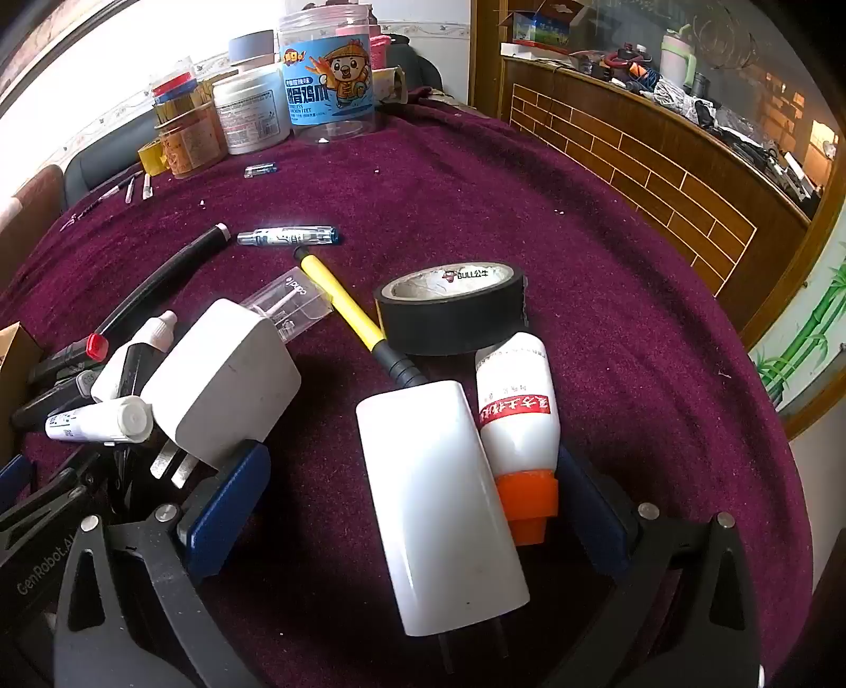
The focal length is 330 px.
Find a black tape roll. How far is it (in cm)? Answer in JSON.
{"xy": [451, 306], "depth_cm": 10.0}
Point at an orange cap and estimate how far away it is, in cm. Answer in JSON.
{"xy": [528, 497], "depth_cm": 8.0}
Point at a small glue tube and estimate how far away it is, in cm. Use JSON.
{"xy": [289, 236], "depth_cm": 17.9}
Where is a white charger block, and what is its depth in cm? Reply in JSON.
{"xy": [439, 504], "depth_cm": 6.0}
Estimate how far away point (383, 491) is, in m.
0.06
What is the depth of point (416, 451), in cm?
6.7
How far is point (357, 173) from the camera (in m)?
0.24
